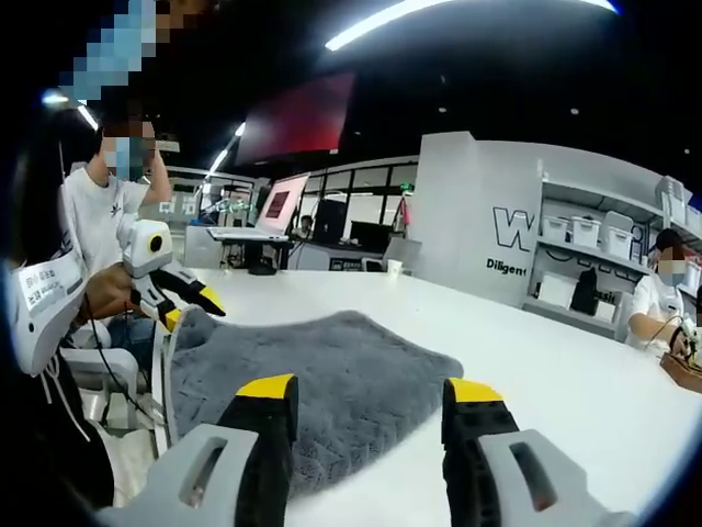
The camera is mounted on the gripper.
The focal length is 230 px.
Of the spot at column 187, row 259 and the spot at column 495, row 150, the camera is farther from the spot at column 187, row 259.
From where the picture was taken, the spot at column 445, row 112 is about 2.2 m away.
The camera is separated from the spot at column 204, row 141 by 3.5 m.
The vector from the spot at column 240, row 116 to the spot at column 187, row 259 has a length of 2.6 m.
The estimated depth of the spot at column 233, row 312 from the camera is 0.4 m.
Taking depth into account, the spot at column 332, row 452 and the spot at column 445, row 112 are 3.2 m apart.
The direct distance between the spot at column 204, row 141 and the spot at column 495, row 150 works out to 5.4 m.
The spot at column 240, row 116 sits 2.9 m from the camera.
